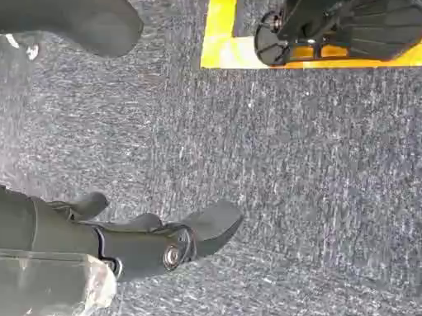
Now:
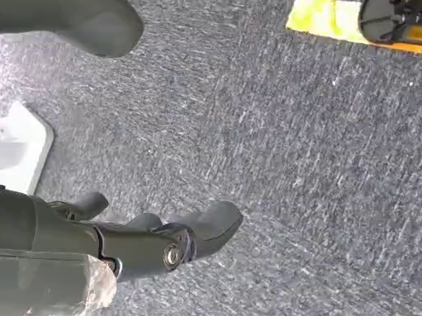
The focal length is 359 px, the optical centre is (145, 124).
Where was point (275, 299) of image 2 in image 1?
out of view
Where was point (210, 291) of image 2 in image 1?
out of view
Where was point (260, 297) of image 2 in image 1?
out of view
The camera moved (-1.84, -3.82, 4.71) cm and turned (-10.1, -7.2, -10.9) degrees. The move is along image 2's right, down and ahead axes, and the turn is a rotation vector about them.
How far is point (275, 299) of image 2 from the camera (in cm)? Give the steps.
Match in image 1: out of view, so can't triangulate
Depth ≈ 62.9 cm
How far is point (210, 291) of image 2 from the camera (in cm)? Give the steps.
Match in image 1: out of view, so can't triangulate
Depth ≈ 71.8 cm
